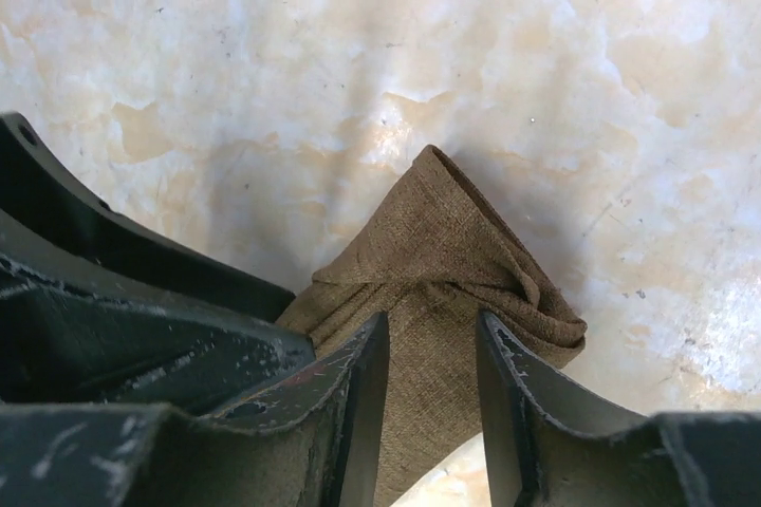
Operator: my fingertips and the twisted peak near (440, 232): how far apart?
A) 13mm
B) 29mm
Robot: B
